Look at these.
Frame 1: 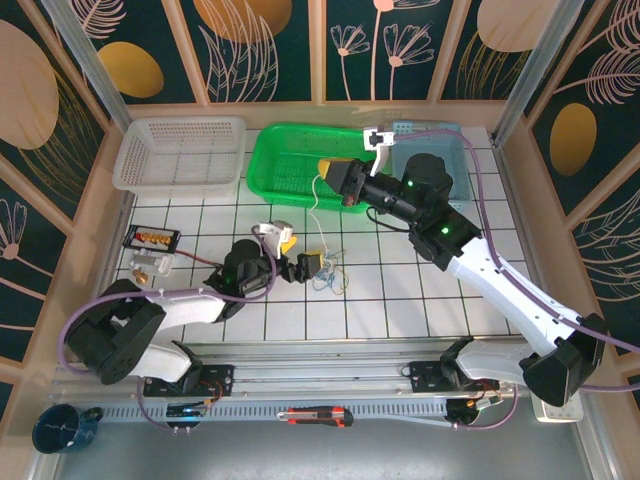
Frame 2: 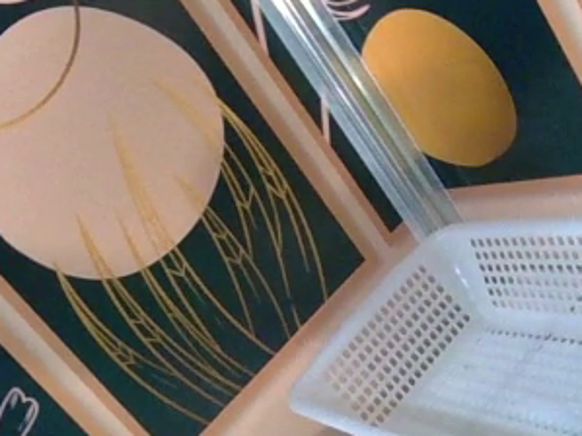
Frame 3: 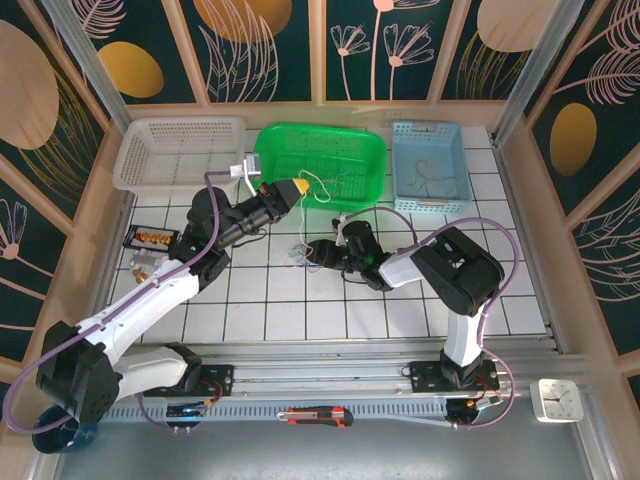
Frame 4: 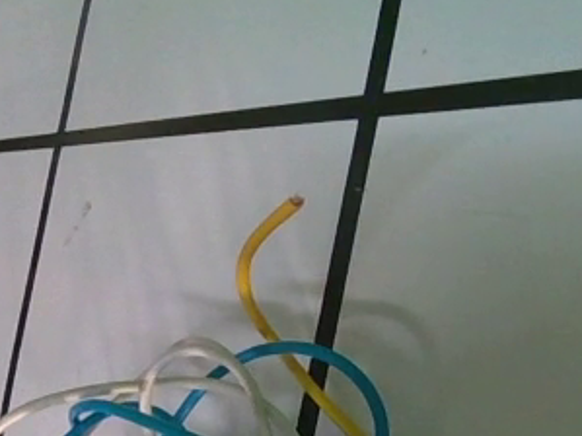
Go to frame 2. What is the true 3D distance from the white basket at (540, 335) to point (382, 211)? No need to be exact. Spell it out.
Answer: Two hundred twenty-two millimetres
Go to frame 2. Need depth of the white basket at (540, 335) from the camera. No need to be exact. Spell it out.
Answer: Seven hundred sixty-four millimetres
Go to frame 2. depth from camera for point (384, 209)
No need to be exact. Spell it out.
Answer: Eight hundred ninety-two millimetres
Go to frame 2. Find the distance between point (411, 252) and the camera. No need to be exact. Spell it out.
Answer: Eight hundred nineteen millimetres
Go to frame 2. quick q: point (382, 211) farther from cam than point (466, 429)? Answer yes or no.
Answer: Yes
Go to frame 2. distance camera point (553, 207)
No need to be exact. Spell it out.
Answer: Seven hundred ninety-one millimetres
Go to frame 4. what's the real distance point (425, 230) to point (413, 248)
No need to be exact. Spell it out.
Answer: Three millimetres
